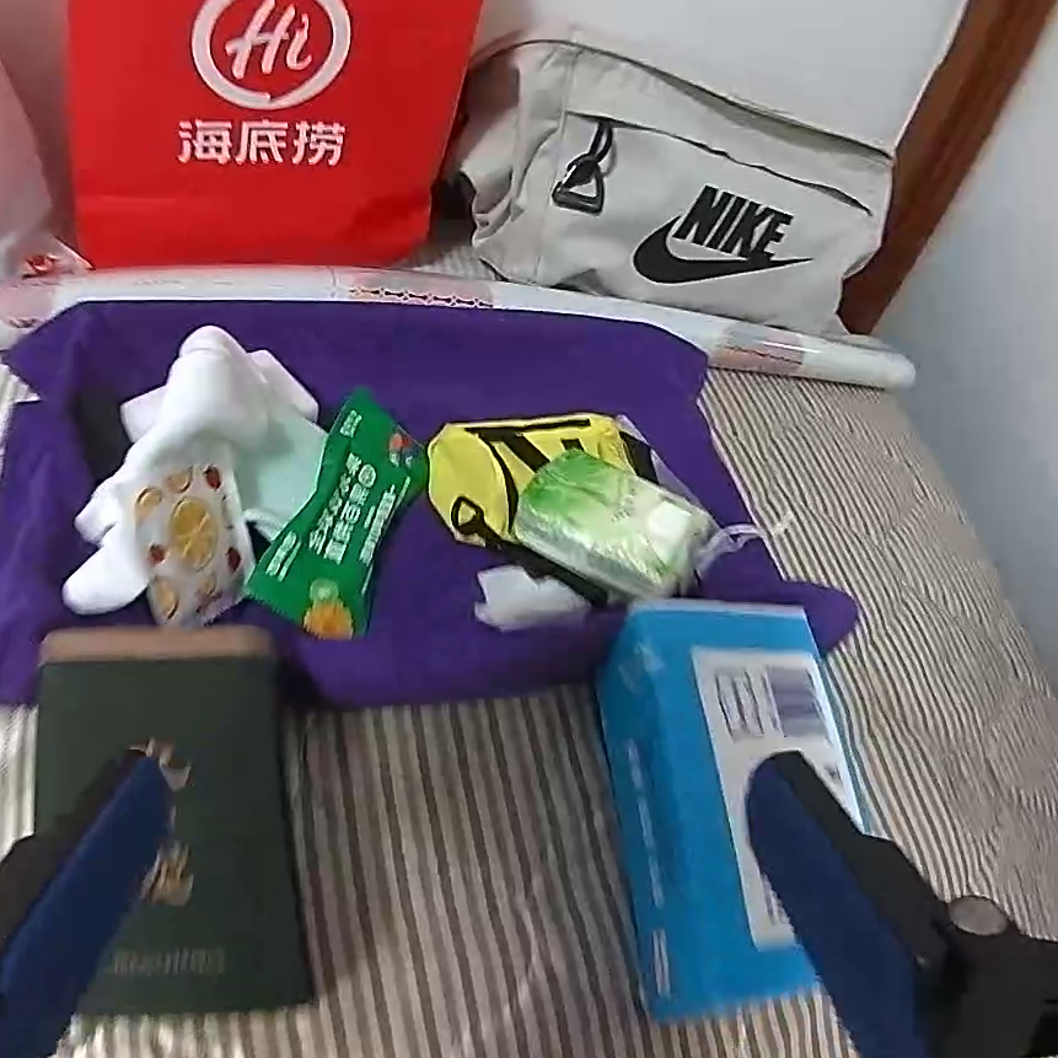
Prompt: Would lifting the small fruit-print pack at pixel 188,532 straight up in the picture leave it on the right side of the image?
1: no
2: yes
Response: 1

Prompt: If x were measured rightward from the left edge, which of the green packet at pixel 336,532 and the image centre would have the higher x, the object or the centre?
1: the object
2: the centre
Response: 2

